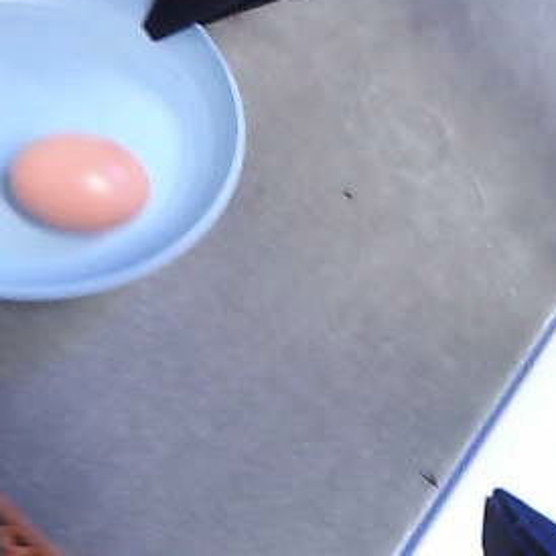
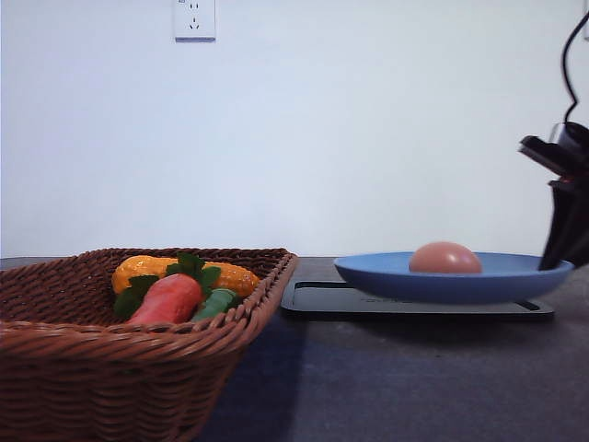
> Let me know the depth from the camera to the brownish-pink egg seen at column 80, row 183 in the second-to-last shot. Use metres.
Looks like 0.437 meters.
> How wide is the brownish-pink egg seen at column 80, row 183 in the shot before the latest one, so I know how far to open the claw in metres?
I'd estimate 0.067 meters.
